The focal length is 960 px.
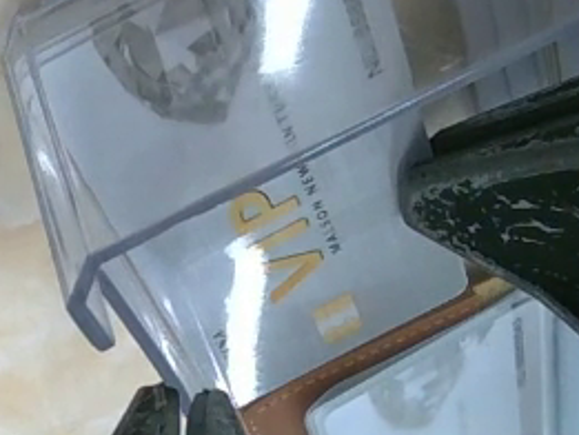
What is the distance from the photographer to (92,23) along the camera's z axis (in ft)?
0.470

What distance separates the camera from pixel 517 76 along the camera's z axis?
0.580 feet

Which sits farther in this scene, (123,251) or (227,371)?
(227,371)

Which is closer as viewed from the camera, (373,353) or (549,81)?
(549,81)

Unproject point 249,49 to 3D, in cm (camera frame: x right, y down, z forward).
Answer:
(-0.7, -2.6, 15.1)

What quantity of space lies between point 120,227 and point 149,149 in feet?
0.049

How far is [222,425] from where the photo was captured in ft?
0.397

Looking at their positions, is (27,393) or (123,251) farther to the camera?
(27,393)

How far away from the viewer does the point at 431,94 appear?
0.562 ft

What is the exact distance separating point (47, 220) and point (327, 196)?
4.9 centimetres

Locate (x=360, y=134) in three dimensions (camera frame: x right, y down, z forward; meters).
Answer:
(0.011, -0.014, 0.165)

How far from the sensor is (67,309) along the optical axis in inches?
6.95

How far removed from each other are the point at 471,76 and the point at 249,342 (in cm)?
6.3

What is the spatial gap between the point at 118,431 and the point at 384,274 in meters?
0.080

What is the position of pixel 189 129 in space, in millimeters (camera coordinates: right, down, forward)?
(-16, -14, 155)

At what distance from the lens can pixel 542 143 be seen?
0.141 metres

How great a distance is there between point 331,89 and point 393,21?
1.4 centimetres

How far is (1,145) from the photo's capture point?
15.5 cm

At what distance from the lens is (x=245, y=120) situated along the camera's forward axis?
157 millimetres

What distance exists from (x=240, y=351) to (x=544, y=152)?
0.072 m

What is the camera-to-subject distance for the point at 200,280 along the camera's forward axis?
0.563ft
